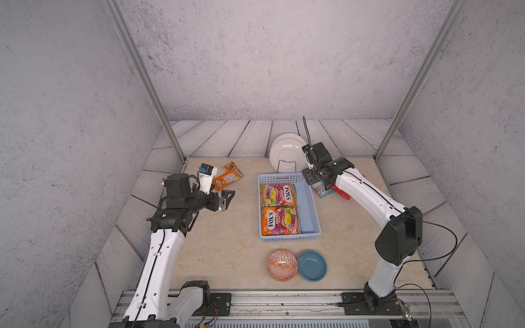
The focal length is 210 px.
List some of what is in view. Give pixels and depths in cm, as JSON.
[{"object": "metal wire plate rack", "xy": [280, 160], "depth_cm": 104.3}, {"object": "blue bowl", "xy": [312, 265], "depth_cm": 82.7}]
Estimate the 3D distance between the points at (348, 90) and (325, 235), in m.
0.673
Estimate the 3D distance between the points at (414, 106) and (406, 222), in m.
0.704
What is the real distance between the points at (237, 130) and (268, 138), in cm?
17.9
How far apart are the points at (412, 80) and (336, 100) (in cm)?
33.0
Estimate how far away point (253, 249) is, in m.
0.886
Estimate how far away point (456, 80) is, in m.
0.742
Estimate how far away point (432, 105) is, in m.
0.855
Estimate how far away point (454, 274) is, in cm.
76.7
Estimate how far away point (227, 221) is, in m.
0.982
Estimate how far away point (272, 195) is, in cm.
101.6
